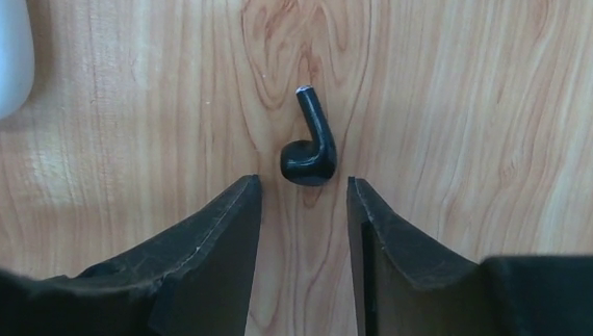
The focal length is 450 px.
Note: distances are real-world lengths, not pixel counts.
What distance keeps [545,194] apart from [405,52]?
0.082m

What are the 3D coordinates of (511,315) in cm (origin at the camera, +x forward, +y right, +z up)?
(3.4, 1.6, -1.1)

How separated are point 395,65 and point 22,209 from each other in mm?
129

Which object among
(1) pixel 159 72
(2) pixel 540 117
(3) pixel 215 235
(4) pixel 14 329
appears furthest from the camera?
(2) pixel 540 117

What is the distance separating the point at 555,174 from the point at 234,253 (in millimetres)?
130

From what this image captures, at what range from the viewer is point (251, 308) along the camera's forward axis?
6.73 inches

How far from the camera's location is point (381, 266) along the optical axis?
0.269ft

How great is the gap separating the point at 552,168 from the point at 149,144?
0.482 feet

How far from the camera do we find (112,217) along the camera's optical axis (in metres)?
0.152

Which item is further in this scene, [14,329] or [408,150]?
[408,150]

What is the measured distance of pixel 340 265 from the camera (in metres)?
0.169

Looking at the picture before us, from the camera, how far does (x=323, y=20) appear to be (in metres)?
0.137

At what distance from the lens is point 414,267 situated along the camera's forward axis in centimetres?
7.6

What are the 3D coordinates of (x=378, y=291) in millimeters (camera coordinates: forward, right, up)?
(85, 16, -23)

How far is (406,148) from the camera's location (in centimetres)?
15.6

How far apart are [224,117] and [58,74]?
5.0 centimetres

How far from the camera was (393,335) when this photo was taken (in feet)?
0.228

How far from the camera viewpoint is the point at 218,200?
12.2 centimetres

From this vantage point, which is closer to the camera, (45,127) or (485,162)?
(45,127)

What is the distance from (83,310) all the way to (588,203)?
0.187 m

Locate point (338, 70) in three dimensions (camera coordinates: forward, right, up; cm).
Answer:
(14.3, 1.4, 3.2)

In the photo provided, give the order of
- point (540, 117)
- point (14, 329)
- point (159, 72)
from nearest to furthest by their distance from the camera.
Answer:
point (14, 329), point (159, 72), point (540, 117)
